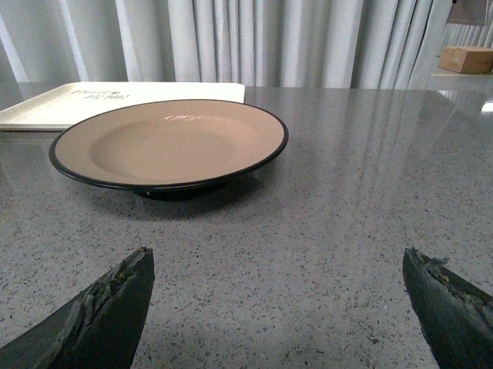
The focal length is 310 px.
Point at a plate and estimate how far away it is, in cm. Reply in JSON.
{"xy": [144, 149], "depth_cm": 34.2}
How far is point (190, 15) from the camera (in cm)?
63.6
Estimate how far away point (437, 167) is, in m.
0.350
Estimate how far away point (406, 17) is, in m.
0.614
